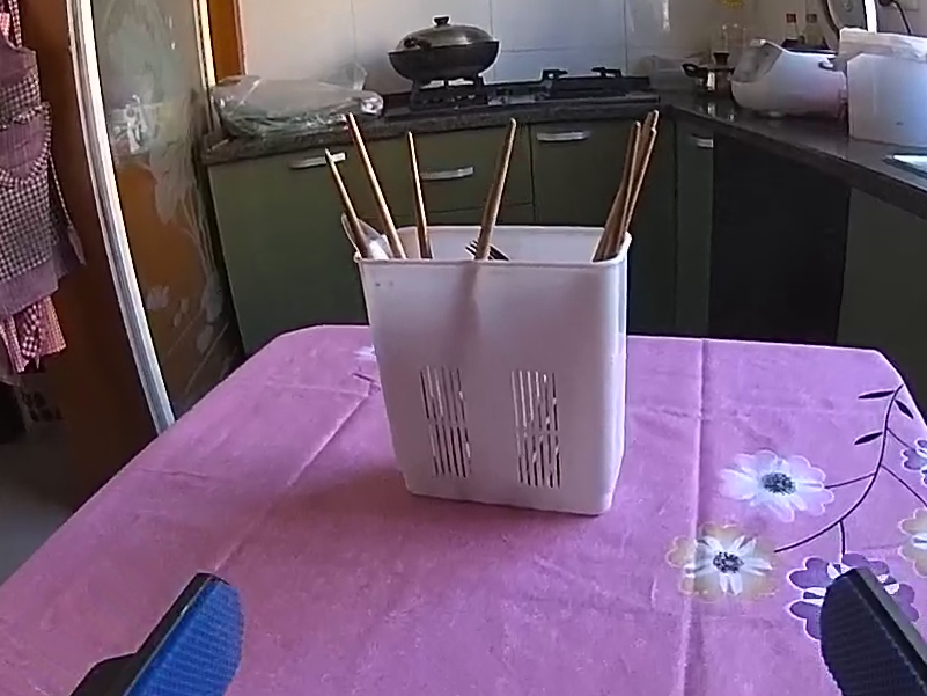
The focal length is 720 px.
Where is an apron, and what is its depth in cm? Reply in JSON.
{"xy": [4, 158], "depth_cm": 105.6}
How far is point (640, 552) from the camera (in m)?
0.387
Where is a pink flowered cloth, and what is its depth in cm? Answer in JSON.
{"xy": [530, 667], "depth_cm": 31.9}
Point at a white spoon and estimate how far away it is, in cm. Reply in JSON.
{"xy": [359, 239], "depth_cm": 38.0}
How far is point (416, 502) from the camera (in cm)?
44.1
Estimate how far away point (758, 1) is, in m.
2.031
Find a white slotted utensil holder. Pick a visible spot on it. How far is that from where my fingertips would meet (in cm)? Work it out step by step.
Where the fingertips would meet: at (529, 584), depth ~ 12.9 cm
White slotted utensil holder: at (501, 378), depth ~ 38.4 cm
Ahead = object depth - fingertip depth = 38.4 - 12.9 = 25.5 cm
Right of the fingertips ~ -1.3 cm
Down from the fingertips ~ -4.2 cm
Straight-line distance = sqrt(ahead**2 + right**2 + down**2) = sqrt(25.5**2 + (-1.3)**2 + (-4.2)**2) = 25.9 cm
